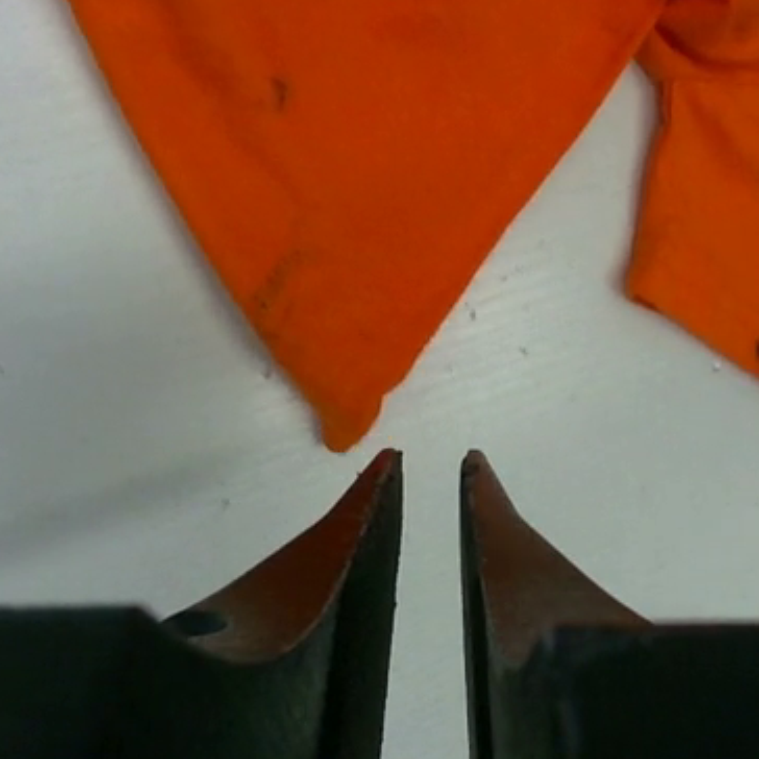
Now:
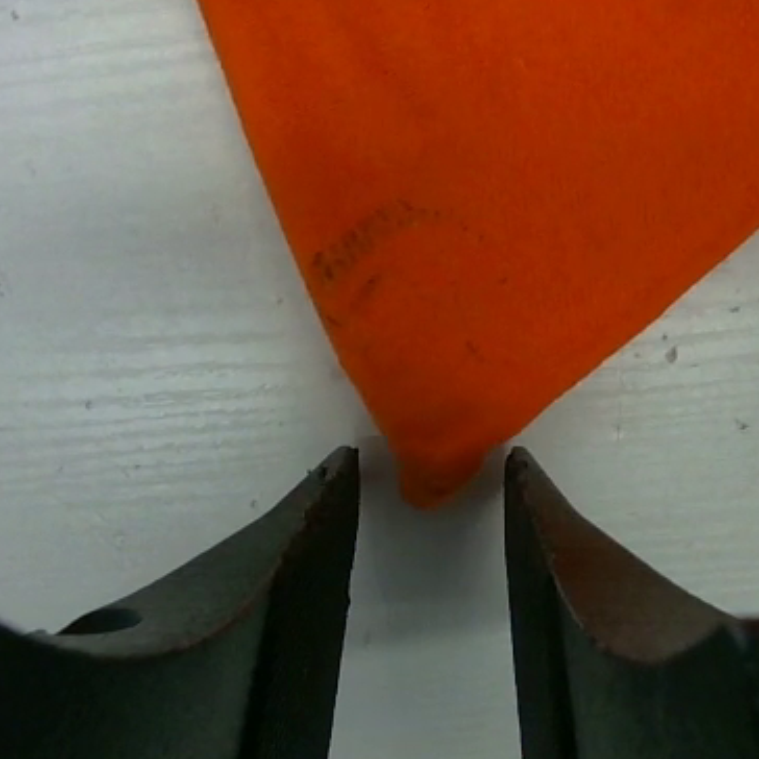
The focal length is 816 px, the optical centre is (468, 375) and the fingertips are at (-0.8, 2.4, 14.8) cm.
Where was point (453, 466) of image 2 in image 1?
[358, 418]
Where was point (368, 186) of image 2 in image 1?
[275, 246]
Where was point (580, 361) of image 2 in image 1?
[423, 332]
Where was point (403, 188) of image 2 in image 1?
[296, 243]
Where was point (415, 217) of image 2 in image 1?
[307, 260]
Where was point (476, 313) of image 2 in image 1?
[356, 313]
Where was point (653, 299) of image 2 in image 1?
[456, 285]
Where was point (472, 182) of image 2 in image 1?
[337, 231]
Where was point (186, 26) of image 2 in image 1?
[122, 158]
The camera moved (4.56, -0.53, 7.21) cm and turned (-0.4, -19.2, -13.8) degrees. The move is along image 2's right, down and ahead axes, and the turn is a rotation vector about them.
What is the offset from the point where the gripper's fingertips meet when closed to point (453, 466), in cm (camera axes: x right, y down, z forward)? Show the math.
Match in image 1: (358, 418)
Lens distortion: small
Corrected for the turn = (358, 418) rotated by (0.4, 19.2, 13.8) degrees = (625, 418)
Parallax in x = 625 - 453 = 172 px
Pixels from centre = 625 - 468 = 157 px
Depth = (focal length * move right - pixels from centre * move ahead) / parallax = (816 * 4.56 - 157 * 7.21) / 172 = (3720.96 - 1131.97) / 172 = 2588.99 / 172 = 15.1 cm
Right of the camera = (x - centre x) * depth / focal length = (453 - 468) * 15.1 / 816 = -0.3 cm
Down from the camera = (y - centre y) * depth / focal length = (466 - 375) * 15.1 / 816 = 1.7 cm
Offset = (right, down, depth) - fingertips = (-0.3, 1.7, 15.1) - (-0.8, 2.4, 14.8) = (0.5, -0.7, 0.3) cm
Would the fingertips close on that exact spot? maybe
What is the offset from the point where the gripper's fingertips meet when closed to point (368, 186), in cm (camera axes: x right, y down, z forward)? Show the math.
Match in image 1: (275, 246)
Lens distortion: small
Corrected for the turn = (275, 246) rotated by (0.4, 19.2, 13.8) degrees = (586, 233)
Parallax in x = 586 - 368 = 218 px
Pixels from centre = 586 - 468 = 118 px
Depth = (focal length * move right - pixels from centre * move ahead) / parallax = (816 * 4.56 - 118 * 7.21) / 218 = (3720.96 - 850.78) / 218 = 2870.18 / 218 = 13.2 cm
Right of the camera = (x - centre x) * depth / focal length = (368 - 468) * 13.2 / 816 = -1.6 cm
Down from the camera = (y - centre y) * depth / focal length = (186 - 375) * 13.2 / 816 = -3.1 cm
Offset = (right, down, depth) - fingertips = (-1.6, -3.1, 13.2) - (-0.8, 2.4, 14.8) = (-0.8, -5.5, -1.6) cm
Would the fingertips close on that exact spot? no
